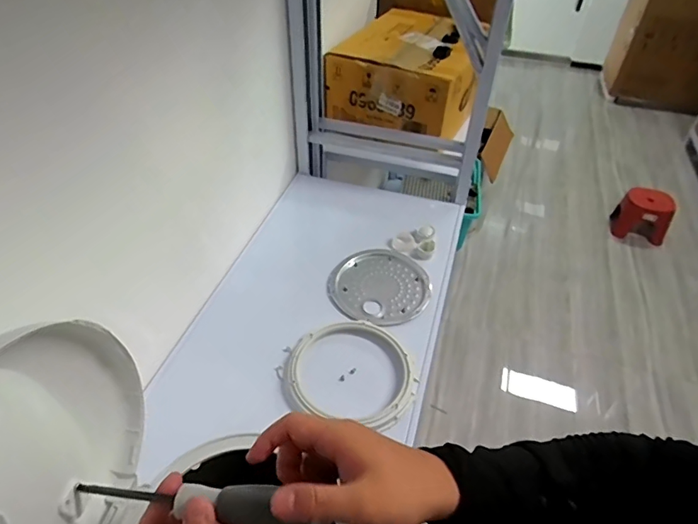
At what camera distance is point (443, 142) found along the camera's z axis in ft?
3.696

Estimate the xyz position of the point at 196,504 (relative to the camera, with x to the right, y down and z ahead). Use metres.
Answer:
(-0.109, 0.174, 0.338)

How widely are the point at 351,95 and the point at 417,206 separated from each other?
0.372 metres

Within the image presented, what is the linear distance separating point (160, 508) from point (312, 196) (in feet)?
2.805

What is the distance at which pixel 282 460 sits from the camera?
14.49 inches

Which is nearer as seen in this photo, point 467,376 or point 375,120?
point 375,120

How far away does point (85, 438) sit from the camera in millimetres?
413

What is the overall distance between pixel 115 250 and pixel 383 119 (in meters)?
0.770

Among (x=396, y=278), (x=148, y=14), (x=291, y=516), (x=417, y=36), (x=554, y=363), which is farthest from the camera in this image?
(x=554, y=363)

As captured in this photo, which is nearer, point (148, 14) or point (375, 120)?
point (148, 14)

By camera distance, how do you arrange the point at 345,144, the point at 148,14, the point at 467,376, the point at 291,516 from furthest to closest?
the point at 467,376 > the point at 345,144 > the point at 148,14 > the point at 291,516

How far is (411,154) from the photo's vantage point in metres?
1.135

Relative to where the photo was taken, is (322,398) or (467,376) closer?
(322,398)

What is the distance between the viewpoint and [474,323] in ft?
6.722

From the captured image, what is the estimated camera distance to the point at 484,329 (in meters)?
2.065

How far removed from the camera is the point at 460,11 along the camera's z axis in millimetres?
900

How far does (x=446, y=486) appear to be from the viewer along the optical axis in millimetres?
338

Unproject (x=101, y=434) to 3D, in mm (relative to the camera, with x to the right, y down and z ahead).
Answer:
(-224, 157, 428)

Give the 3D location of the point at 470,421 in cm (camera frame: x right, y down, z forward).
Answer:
(46.7, 61.2, 181.5)

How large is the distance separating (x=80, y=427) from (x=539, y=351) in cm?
204.0

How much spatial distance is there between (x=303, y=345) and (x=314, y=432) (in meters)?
0.414

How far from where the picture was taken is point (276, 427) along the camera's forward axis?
1.177 ft

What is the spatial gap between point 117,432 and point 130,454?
23 millimetres
